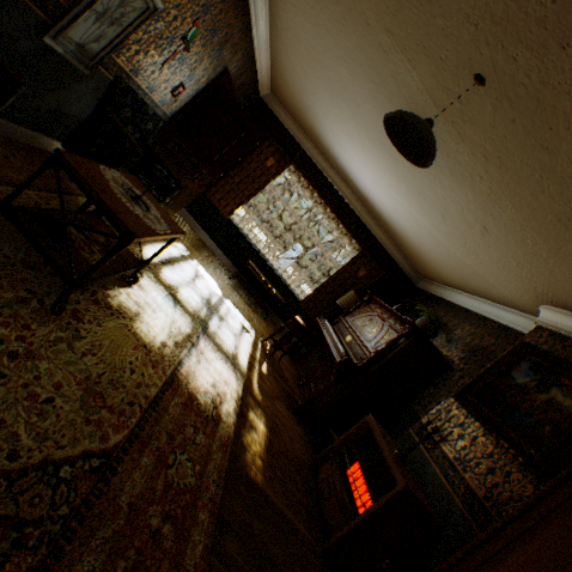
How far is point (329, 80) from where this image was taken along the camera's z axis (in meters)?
4.86

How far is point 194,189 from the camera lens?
20.9ft

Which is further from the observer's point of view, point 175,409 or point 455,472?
point 455,472

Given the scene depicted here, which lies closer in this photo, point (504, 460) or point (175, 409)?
point (175, 409)

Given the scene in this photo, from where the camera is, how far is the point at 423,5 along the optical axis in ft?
8.41

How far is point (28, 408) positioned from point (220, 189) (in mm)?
6997

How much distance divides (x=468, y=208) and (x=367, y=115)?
5.47ft

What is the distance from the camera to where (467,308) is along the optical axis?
645 cm

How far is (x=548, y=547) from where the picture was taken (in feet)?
6.96

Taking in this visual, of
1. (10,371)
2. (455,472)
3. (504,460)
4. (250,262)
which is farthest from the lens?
(250,262)

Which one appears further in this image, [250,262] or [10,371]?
[250,262]

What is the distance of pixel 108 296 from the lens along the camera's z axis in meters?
3.08

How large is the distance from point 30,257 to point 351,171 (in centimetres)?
585

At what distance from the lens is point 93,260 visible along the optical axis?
2733 millimetres

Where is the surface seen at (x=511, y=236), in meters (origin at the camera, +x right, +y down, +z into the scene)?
(2.30, -0.52, 3.93)

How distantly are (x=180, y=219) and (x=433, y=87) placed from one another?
5919 millimetres

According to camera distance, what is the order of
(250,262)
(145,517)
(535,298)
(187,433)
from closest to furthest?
(145,517) → (187,433) → (535,298) → (250,262)

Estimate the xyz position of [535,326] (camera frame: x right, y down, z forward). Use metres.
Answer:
(2.86, 0.44, 4.49)

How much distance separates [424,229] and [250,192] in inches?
151

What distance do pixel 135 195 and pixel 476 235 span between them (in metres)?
3.83

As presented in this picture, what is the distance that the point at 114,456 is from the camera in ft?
6.59

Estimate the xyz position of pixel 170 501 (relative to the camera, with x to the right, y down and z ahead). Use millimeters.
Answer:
(-626, 1155, 2133)

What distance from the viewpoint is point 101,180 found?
2.46 meters
